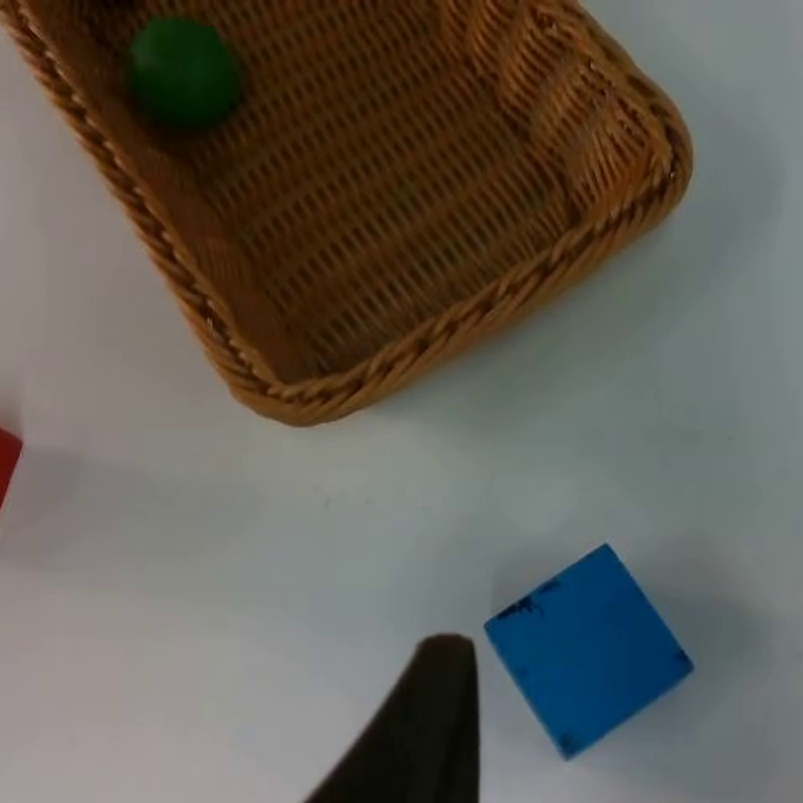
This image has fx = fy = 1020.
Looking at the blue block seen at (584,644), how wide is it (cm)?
Probably around 5.0 cm.
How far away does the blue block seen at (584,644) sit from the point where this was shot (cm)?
Around 32.7 cm.
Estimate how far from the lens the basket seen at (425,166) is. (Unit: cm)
43.3 cm.
